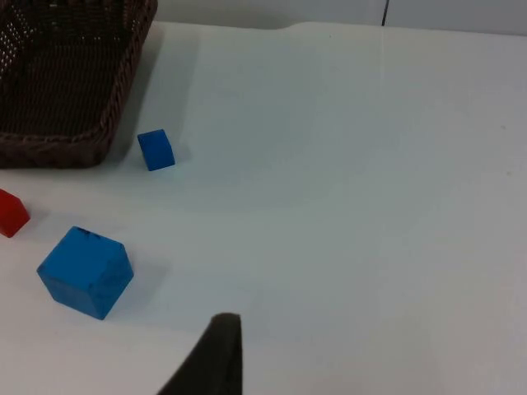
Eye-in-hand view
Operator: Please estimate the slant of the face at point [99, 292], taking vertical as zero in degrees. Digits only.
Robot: 0
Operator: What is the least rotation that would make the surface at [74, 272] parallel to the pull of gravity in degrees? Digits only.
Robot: 88
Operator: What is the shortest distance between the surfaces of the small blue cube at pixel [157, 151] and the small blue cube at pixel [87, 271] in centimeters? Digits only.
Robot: 12.1
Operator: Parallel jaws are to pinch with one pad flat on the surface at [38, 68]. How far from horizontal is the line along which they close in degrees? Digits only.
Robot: 90
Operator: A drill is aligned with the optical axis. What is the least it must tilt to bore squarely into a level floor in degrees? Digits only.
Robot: 41
